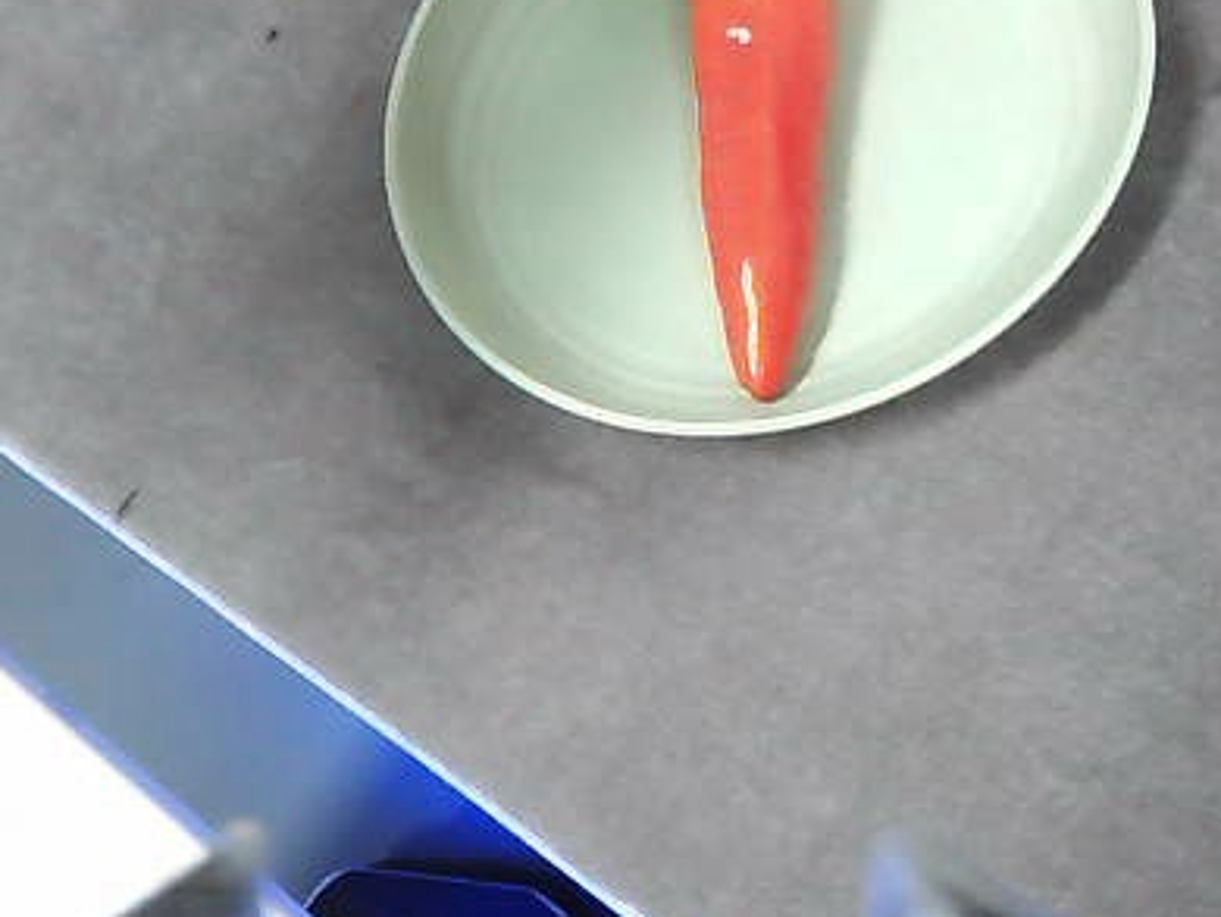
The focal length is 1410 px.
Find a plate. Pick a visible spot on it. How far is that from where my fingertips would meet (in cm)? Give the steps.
Where the fingertips would meet: pixel (575, 874), depth ≈ 13.4 cm
Plate: pixel (959, 139), depth ≈ 36.8 cm
Forward = object depth - fingertip depth = 36.8 - 13.4 = 23.4 cm
Right of the fingertips ≈ 10.0 cm
Down from the fingertips ≈ -14.6 cm
Total distance = √(forward² + right² + down²) = √(23.4² + 10.0² + (-14.6)²) = 29.3 cm
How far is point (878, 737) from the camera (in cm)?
33.2
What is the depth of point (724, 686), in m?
0.345
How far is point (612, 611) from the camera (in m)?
0.359
